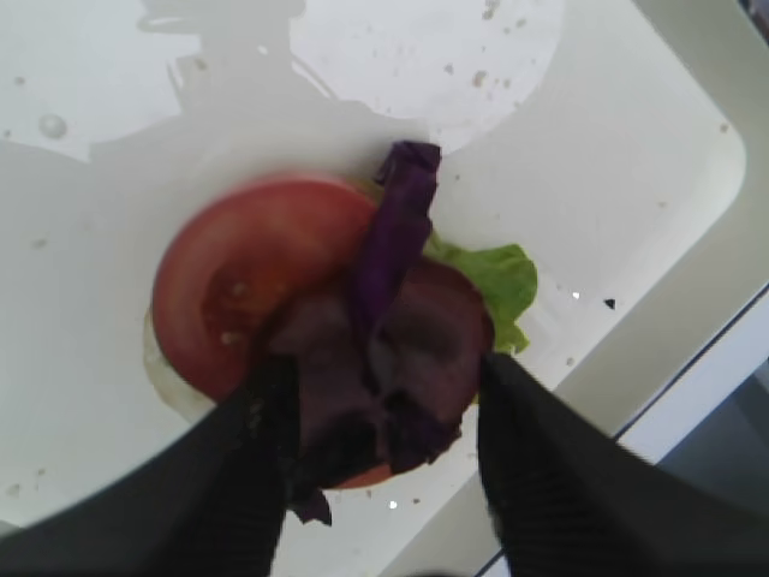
Which way and how far, on each of its three axes, should the hand travel to reach the round red tomato slice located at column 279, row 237? Give it in mm. Leave out the unit. Positive means right and up and forward. -> -24, +27, +21
